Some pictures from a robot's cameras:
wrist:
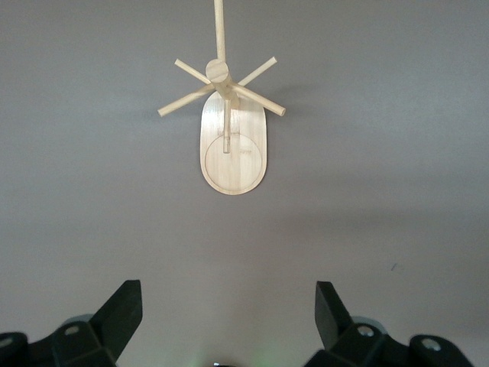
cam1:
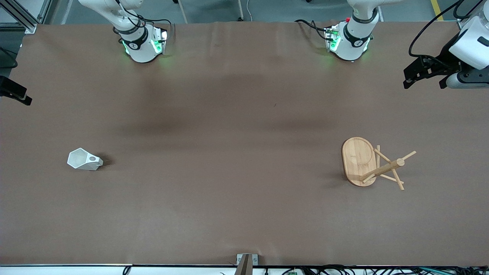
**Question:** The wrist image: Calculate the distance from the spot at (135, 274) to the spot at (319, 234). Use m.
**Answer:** 0.421 m.

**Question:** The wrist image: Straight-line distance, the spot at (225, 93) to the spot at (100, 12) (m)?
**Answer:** 0.388 m.

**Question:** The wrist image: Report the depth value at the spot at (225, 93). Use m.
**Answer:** 0.396 m.

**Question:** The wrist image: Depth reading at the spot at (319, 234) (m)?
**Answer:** 0.644 m.

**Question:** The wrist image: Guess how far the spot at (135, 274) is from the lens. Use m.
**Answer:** 0.665 m.

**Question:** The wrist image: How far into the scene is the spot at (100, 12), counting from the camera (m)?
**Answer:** 0.581 m.

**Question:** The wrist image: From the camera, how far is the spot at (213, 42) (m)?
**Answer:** 0.586 m.

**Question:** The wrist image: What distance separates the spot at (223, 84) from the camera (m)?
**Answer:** 0.331 m.

